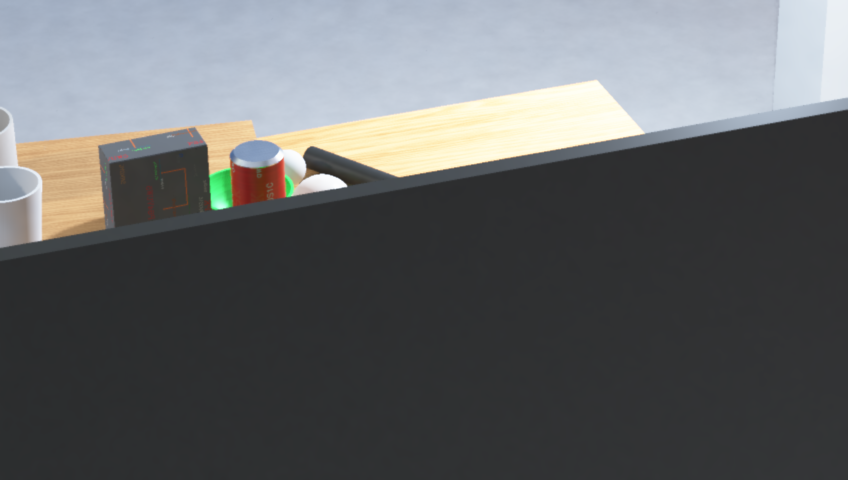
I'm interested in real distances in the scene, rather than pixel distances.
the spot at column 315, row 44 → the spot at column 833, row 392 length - 2.51 m
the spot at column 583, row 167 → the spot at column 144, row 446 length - 0.43 m
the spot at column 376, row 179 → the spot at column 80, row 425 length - 0.68 m
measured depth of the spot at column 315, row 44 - 4.67 m
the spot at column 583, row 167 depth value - 2.06 m
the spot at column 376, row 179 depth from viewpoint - 2.63 m
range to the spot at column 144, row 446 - 2.05 m
